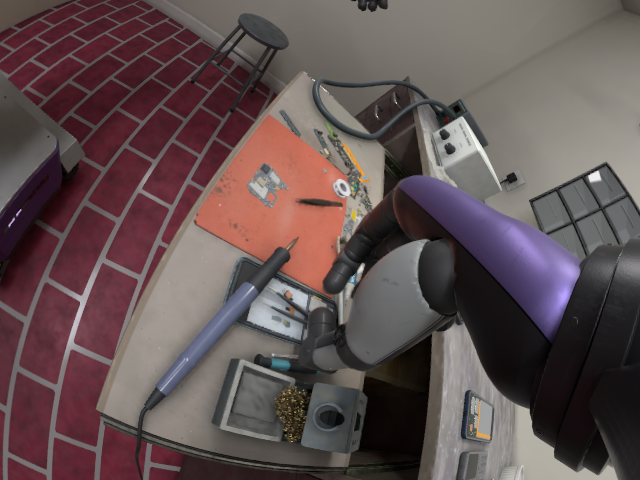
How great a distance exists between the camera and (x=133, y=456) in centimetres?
51.9

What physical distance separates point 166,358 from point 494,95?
1.818m

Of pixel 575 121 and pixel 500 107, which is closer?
pixel 575 121

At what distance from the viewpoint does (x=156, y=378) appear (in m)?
0.198

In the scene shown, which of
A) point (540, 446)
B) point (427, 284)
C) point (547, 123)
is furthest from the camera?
point (547, 123)

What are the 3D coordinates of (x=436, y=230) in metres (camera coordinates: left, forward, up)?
(-0.060, 0.132, 0.005)

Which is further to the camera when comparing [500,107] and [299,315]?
[500,107]

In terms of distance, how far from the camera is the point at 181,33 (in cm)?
128.6

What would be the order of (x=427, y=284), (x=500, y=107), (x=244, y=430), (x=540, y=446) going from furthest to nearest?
(x=500, y=107), (x=540, y=446), (x=244, y=430), (x=427, y=284)

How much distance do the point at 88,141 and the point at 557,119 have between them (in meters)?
1.984

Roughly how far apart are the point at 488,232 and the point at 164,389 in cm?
26.2

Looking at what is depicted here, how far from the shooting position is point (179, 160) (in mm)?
1045

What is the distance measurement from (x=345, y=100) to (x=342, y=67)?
9.54 inches

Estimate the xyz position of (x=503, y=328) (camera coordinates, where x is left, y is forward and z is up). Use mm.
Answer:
(-63, 75, -30)

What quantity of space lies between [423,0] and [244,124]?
1.279 metres

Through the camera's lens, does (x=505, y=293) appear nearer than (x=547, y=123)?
Yes

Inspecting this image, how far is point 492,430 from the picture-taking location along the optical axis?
325 millimetres

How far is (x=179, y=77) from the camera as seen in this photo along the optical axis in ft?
3.862

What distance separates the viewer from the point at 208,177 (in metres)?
1.123

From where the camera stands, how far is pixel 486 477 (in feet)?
0.937

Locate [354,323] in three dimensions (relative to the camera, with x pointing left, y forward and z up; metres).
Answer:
(-0.020, 0.155, -0.050)

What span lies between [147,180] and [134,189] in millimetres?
70

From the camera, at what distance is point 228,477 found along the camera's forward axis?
16.79 inches
